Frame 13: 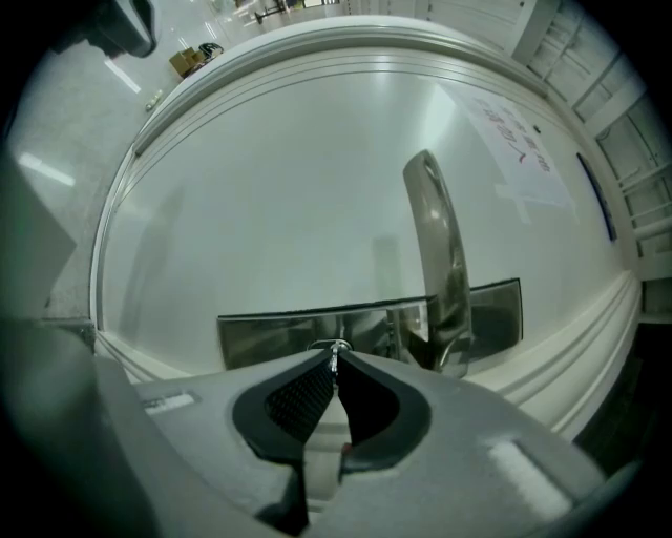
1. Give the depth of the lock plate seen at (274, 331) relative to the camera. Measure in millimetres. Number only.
134
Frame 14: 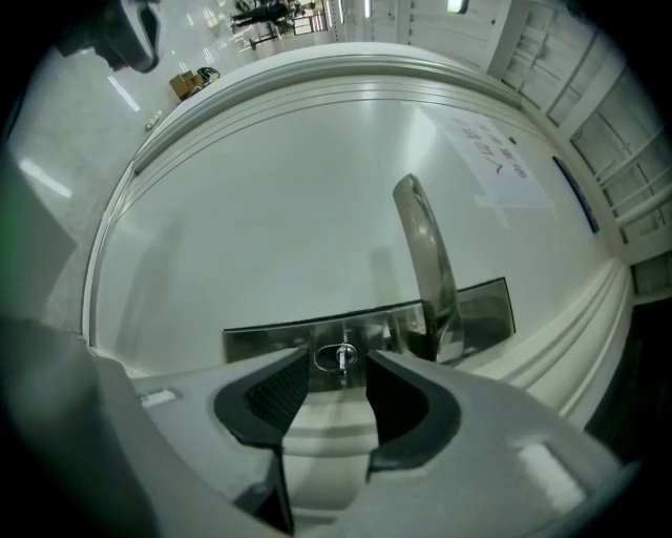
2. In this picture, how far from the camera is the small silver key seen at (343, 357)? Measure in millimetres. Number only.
128
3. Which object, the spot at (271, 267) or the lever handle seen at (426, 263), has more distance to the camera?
spot at (271, 267)
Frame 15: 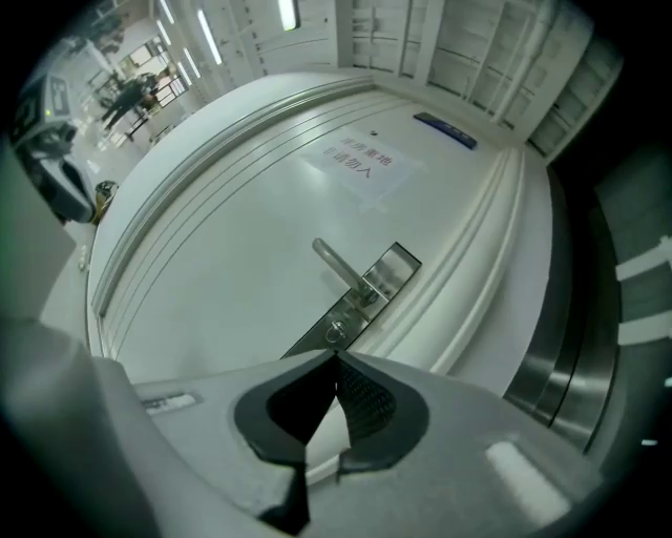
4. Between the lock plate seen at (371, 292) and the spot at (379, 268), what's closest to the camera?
lock plate seen at (371, 292)
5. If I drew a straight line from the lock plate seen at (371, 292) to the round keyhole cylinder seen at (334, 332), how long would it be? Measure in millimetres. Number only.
97
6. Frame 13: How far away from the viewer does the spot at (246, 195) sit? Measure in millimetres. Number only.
172
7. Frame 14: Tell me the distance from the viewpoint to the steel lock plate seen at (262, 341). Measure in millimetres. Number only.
142
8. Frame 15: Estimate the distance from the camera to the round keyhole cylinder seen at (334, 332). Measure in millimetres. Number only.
258
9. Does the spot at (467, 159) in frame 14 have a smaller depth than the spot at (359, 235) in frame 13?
no
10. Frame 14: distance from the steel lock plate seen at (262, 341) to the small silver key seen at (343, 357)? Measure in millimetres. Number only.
81
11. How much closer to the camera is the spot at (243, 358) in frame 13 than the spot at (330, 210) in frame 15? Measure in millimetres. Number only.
212
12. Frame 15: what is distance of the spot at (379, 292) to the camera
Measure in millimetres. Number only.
276
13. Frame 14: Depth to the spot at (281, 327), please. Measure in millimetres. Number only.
145
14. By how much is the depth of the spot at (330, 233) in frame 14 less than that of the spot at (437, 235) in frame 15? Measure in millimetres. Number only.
136
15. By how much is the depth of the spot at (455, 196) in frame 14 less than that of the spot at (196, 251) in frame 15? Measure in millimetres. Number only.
178
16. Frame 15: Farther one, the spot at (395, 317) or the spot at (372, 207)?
spot at (372, 207)
